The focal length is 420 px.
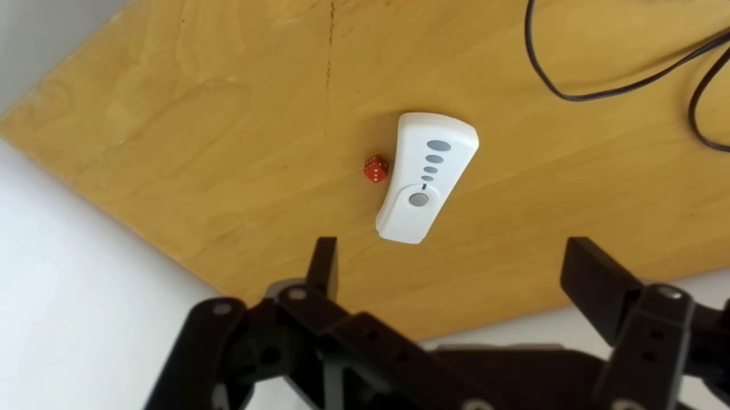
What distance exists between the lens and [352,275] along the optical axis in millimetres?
475

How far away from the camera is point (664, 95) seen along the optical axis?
0.296 metres

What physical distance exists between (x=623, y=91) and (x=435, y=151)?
5.39 inches

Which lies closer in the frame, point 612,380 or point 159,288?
point 612,380

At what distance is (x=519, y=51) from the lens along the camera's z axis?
0.921 ft

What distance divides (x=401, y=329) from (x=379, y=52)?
384mm

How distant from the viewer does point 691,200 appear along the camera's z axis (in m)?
0.365

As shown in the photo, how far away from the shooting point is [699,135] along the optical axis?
31.6 centimetres

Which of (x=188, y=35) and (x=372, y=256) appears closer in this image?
(x=188, y=35)

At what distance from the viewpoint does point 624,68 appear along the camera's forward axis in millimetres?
284

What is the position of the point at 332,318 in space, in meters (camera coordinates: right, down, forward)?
(-0.008, 0.027, 0.100)

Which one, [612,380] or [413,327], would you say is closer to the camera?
[612,380]

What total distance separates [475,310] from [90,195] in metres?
0.437

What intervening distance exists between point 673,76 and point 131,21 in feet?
1.218

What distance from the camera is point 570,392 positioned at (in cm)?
8.3

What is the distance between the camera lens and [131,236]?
0.487 meters

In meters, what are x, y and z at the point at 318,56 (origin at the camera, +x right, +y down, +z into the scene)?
(-0.034, -0.105, 0.293)

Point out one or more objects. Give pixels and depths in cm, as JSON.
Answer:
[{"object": "small red die", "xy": [375, 168], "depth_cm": 34.5}, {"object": "white remote", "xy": [412, 220], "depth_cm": 36.0}]
